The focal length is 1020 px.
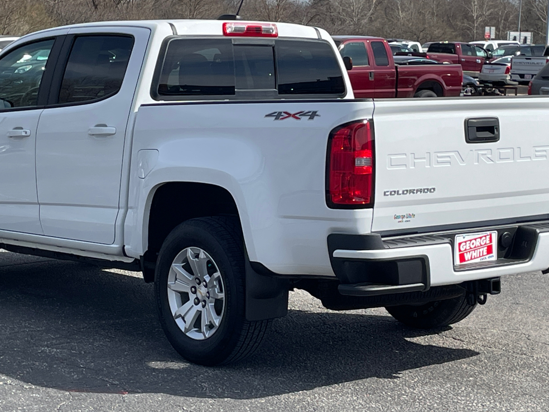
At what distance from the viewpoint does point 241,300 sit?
17.8 ft

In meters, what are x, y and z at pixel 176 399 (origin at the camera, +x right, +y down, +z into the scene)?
(-0.49, 0.96, 5.09)

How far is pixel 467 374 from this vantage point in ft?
18.6

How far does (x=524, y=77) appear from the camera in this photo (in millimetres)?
31035

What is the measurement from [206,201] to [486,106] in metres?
1.72

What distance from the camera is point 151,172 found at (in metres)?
5.76

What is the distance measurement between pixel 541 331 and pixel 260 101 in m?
2.64

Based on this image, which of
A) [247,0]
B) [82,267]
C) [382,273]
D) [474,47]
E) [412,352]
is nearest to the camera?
[382,273]

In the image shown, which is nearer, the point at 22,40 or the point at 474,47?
the point at 22,40

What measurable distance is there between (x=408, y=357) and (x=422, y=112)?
63.5 inches

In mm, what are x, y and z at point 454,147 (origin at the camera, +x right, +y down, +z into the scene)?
(930, -304, 5270)

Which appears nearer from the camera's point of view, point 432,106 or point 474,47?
point 432,106

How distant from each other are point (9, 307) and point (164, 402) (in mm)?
2348

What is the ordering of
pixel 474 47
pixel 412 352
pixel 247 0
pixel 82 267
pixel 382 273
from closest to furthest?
1. pixel 382 273
2. pixel 412 352
3. pixel 82 267
4. pixel 474 47
5. pixel 247 0

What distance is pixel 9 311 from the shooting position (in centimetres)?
688

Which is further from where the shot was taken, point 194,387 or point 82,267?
point 82,267

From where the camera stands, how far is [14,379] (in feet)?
17.4

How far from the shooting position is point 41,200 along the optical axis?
21.6ft

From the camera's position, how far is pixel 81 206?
6.28 m

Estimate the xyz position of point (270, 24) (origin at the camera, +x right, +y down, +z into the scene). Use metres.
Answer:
(-0.02, -1.21, 6.73)

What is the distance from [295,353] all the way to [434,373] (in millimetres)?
830

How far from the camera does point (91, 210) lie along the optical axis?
6223 millimetres

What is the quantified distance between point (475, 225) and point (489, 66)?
32.0 meters
